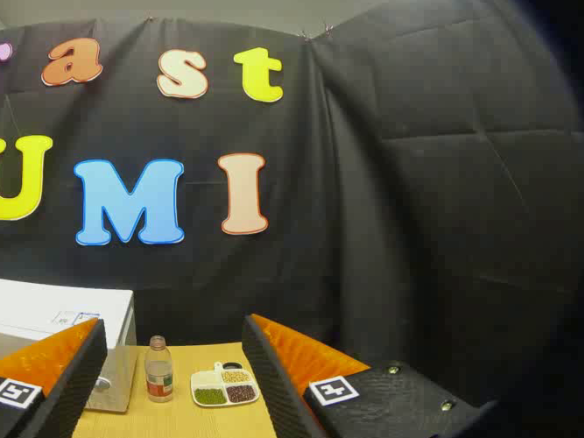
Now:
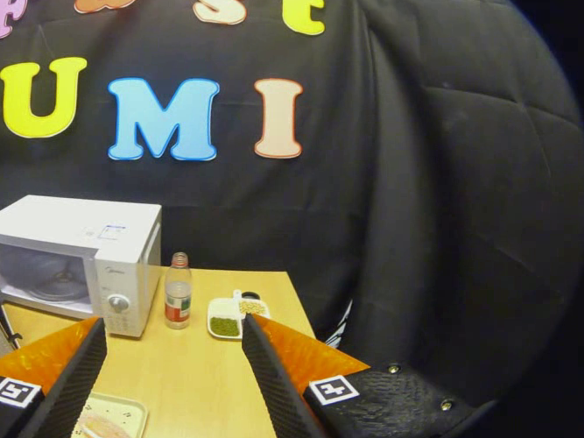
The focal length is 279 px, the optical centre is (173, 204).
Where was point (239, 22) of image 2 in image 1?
[201, 95]
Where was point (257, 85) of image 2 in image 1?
[221, 161]
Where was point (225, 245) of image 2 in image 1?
[200, 322]
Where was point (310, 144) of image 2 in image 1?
[276, 215]
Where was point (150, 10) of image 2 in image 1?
[115, 83]
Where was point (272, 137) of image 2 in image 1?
[238, 213]
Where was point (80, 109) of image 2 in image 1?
[46, 191]
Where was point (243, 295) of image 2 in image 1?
[225, 366]
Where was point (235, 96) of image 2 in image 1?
[200, 175]
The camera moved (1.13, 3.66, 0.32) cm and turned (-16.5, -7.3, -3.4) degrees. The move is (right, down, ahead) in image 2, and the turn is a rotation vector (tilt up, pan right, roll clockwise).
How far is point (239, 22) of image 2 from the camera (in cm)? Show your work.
Match in image 1: (201, 95)
Lens distortion: too large to triangulate
Estimated depth ~ 73.0 cm
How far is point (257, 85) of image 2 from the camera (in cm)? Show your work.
Match in image 1: (221, 161)
Lens distortion: too large to triangulate
Estimated depth ~ 79.5 cm
